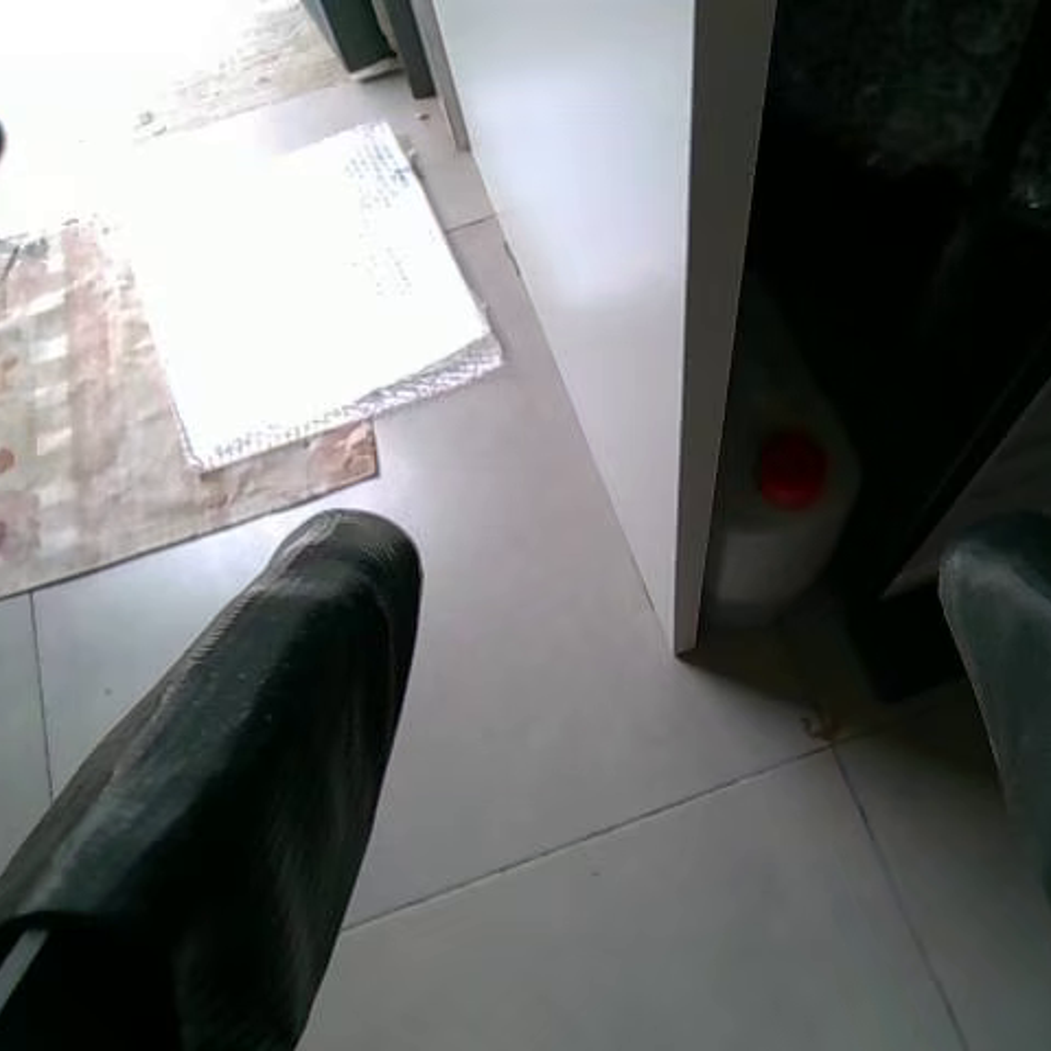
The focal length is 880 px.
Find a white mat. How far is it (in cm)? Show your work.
Position in the image: (292, 287)
Endpoints: (148, 319), (439, 222)
Size in pixels = √((439 - 148)² + (319 - 222)²) = 307 px
Actual size ≈ 29.8 cm
Depth = focal length · actual size / size in pixels = 880 · 29.8 / 307 = 85.4 cm
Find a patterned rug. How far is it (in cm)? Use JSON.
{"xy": [51, 417], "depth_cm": 82.3}
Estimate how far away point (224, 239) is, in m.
0.887
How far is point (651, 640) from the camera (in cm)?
72.3
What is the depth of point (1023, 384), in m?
0.381
